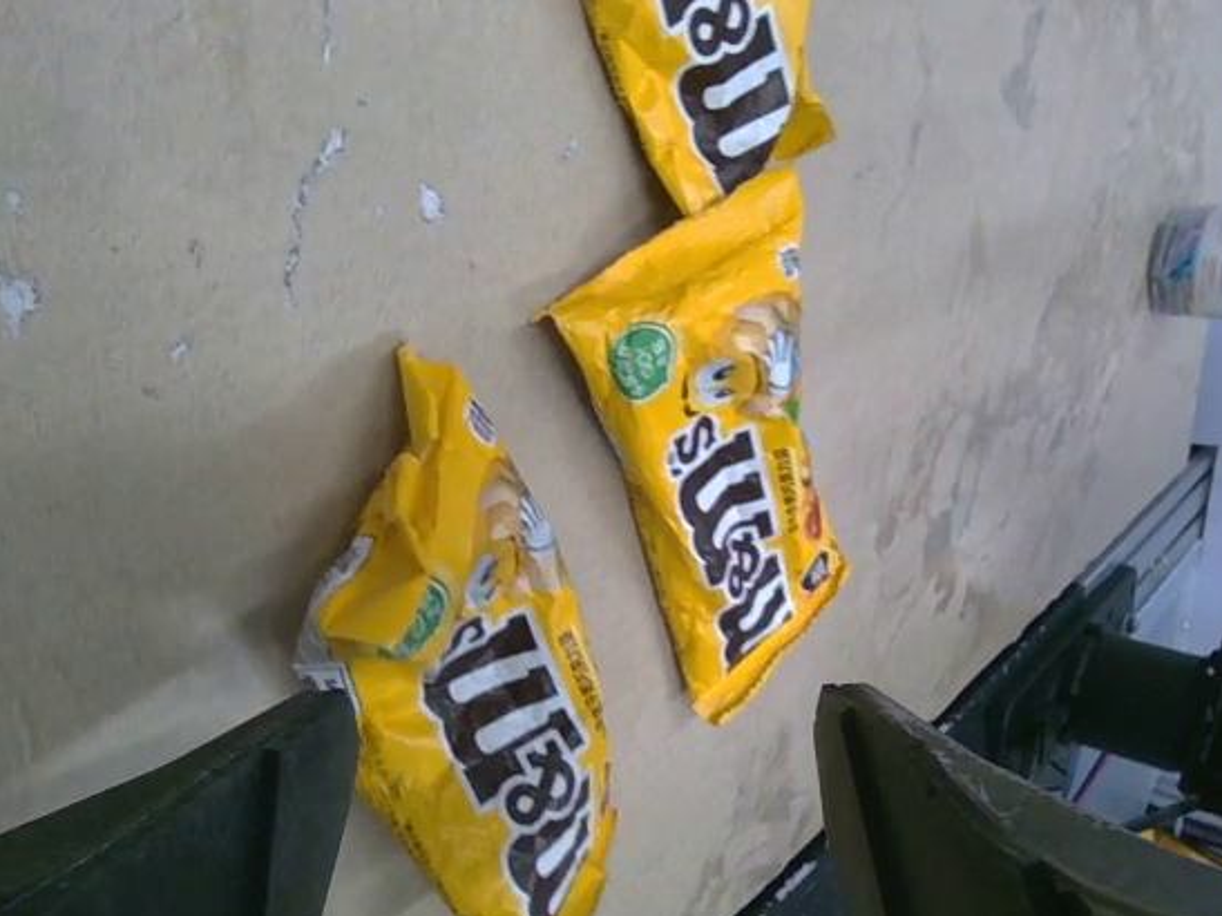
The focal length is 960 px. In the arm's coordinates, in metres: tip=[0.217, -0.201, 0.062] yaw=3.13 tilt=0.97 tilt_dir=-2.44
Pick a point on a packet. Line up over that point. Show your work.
Packet: at (680, 329)
Going straight down, the gripper lands at: (444, 650)
Gap right in the image: about 0.058 m
Gap up in the image: about 0.055 m
Image right, in the arm's axes = (cos(yaw), sin(yaw)) = (cos(3.13), sin(3.13)) = (-1.000, 0.012)
Image up, in the arm's axes = (-sin(yaw), cos(yaw)) = (-0.012, -1.000)
Move = gap right * image right + gap up * image up = 0.058 * (-1.000, 0.012) + 0.055 * (-0.012, -1.000) = (-0.059, -0.054) m
New position = tip + move = (0.217, -0.201) + (-0.059, -0.054) = (0.158, -0.255) m
Distance to move = sqrt((-0.059)^2 + (-0.054)^2) = 0.080 m
Lined up to begin with (within 0.02 m)? 0.080 >= 0.02, so no
